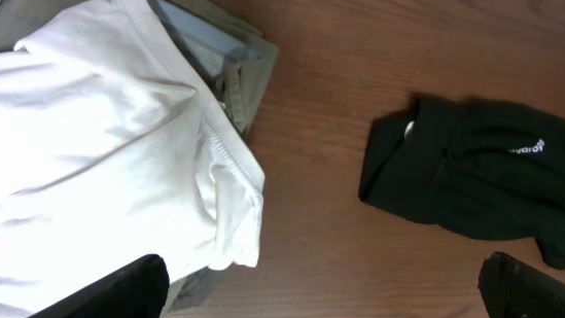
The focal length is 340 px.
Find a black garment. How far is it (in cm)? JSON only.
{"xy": [461, 177], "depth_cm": 43.8}
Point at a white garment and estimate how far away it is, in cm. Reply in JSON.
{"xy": [130, 174], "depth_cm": 22.4}
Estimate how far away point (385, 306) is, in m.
0.382
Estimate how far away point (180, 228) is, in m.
0.234
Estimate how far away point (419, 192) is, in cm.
41.4
